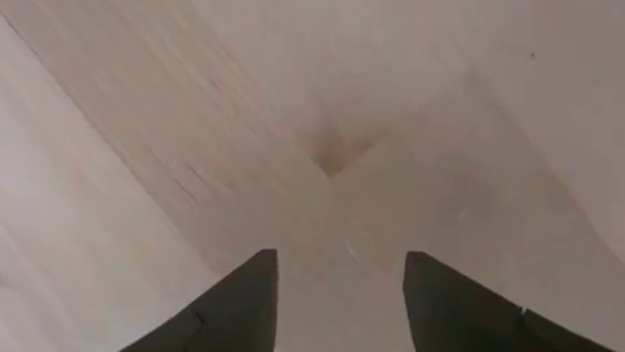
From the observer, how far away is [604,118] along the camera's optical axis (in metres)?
0.118

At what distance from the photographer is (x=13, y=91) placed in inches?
5.68

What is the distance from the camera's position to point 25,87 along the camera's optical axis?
143mm

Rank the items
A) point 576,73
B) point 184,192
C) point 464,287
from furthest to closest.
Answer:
1. point 184,192
2. point 576,73
3. point 464,287

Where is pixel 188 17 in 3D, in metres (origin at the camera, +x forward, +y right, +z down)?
(0.132, -0.037, -0.047)

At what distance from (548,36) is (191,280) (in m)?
0.125

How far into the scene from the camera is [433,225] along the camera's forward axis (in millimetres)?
128

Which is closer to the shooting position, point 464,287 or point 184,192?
point 464,287

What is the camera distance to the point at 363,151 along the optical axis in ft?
0.422

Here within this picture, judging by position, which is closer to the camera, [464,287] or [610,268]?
[464,287]

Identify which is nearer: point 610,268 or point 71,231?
point 610,268

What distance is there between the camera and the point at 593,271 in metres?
0.122

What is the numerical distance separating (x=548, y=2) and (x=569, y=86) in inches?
0.87

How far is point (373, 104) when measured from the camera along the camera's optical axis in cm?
12.7

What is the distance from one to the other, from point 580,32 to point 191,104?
108 millimetres

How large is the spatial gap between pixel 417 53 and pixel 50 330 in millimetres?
153

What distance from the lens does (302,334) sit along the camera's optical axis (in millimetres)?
138

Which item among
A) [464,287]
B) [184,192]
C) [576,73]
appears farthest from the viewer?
[184,192]

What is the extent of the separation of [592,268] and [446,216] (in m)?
0.042

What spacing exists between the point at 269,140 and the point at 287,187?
15 mm

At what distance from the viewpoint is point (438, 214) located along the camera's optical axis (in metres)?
0.127

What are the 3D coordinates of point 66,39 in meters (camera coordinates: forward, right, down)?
(0.139, -0.077, -0.043)

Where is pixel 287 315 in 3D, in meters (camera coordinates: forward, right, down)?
(0.138, -0.008, 0.044)
